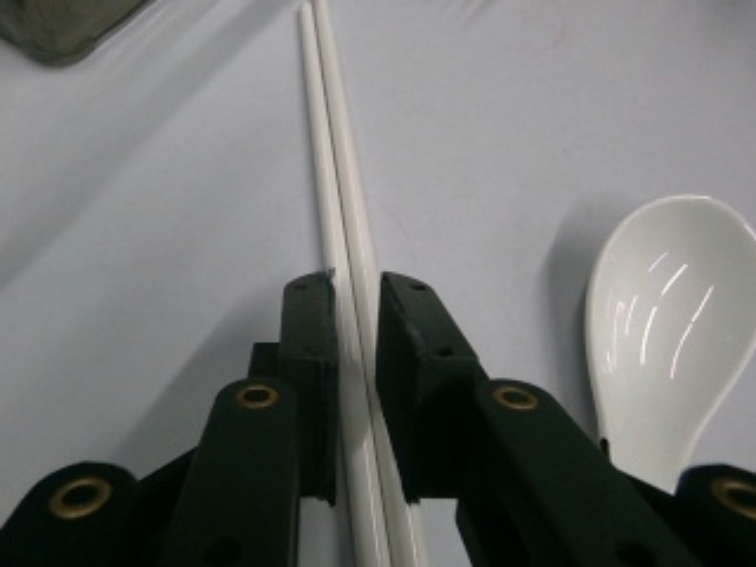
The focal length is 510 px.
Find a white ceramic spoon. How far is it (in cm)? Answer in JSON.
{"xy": [676, 308], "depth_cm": 11.3}
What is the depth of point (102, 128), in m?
0.137
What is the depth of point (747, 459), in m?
0.125
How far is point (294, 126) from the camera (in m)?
0.146
